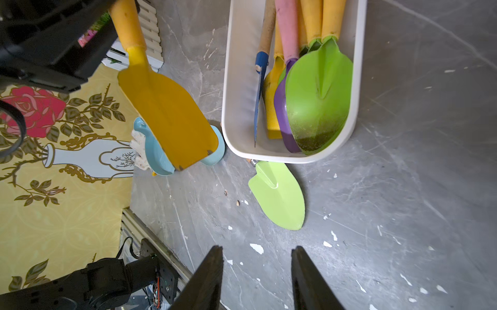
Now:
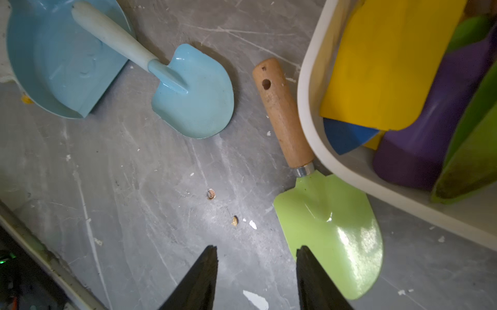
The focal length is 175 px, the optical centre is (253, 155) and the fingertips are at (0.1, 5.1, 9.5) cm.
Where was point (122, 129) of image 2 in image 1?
[187, 173]
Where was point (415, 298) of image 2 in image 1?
[333, 219]
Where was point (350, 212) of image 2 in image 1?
[283, 177]
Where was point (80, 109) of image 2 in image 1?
[171, 170]
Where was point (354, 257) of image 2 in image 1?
[291, 202]
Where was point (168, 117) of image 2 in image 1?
[202, 160]
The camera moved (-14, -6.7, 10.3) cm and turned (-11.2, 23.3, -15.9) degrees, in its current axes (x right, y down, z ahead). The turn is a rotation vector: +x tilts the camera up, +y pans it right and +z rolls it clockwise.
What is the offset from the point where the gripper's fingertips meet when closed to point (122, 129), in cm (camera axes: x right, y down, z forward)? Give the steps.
Match in image 1: (187, 173)
Lens distortion: small
Corrected for the turn = (187, 173) rotated by (11.2, -23.3, 15.9) degrees = (86, 102)
Parallax in x = 86 − 122 = -36 px
Pixels from centre = 86 − 253 = -167 px
Depth = (focal length × move right − pixels from centre × move ahead) / parallax = (175 × (-14) − (-167) × 10.3) / (-36) = (-2450 − (-1720.1)) / (-36) = -729.9 / (-36) = 20.3 cm
Right of the camera ≈ -15.3 cm
Down from the camera ≈ -2.9 cm
Offset = (right, down, depth) − fingertips = (-15.3, -2.9, 20.3) − (0.1, 5.1, 9.5) = (-15.4, -8.0, 10.8) cm
Would closing now pinch that exact spot? no
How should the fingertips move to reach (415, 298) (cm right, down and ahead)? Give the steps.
Match in image 1: (333, 219)
Lens distortion: small
Corrected for the turn = (333, 219) rotated by (11.2, -23.3, 15.9) degrees = (242, 187)
Parallax in x = 242 − 415 = -173 px
Pixels from centre = 242 − 253 = -11 px
Depth = (focal length × move right − pixels from centre × move ahead) / parallax = (175 × (-14) − (-11) × 10.3) / (-173) = (-2450 − (-113.3)) / (-173) = -2336.7 / (-173) = 13.5 cm
Right of the camera ≈ 12.5 cm
Down from the camera ≈ 10.4 cm
Offset = (right, down, depth) − fingertips = (12.5, 10.4, 13.5) − (0.1, 5.1, 9.5) = (12.4, 5.3, 4.0) cm
Would closing now pinch that exact spot? no
